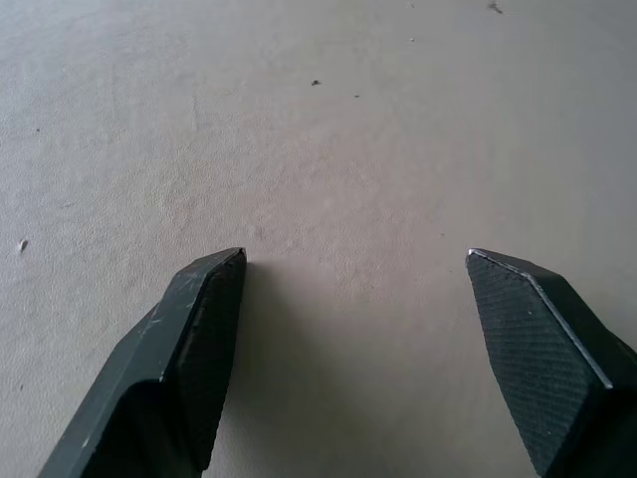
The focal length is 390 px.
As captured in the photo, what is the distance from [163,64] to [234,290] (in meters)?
0.091

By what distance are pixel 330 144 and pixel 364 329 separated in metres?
0.061

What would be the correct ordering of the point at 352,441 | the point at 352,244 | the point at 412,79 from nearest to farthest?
the point at 352,441 → the point at 352,244 → the point at 412,79

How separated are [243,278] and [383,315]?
37mm

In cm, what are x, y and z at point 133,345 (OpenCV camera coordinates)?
(-3.0, 1.7, 6.3)

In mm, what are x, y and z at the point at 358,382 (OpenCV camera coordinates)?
(9, 33, 90)

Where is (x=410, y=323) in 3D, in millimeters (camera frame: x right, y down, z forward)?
(23, 21, 99)

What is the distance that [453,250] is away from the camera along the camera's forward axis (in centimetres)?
11.2

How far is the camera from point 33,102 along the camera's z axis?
12.3cm

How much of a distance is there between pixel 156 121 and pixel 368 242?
3.02 inches

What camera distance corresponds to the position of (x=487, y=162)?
0.427 feet

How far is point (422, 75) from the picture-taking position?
0.487ft

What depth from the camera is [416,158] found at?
0.420 ft

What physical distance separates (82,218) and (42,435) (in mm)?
52

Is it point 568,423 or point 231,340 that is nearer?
point 568,423

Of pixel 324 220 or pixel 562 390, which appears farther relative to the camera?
pixel 324 220

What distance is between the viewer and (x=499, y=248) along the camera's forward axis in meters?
0.113

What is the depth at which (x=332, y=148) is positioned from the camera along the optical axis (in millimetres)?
127

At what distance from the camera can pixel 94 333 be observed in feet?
0.294

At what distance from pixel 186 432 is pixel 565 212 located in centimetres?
12.1

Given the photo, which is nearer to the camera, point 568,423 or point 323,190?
point 568,423

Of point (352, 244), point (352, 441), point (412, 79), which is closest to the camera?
point (352, 441)

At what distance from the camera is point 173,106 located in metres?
0.128
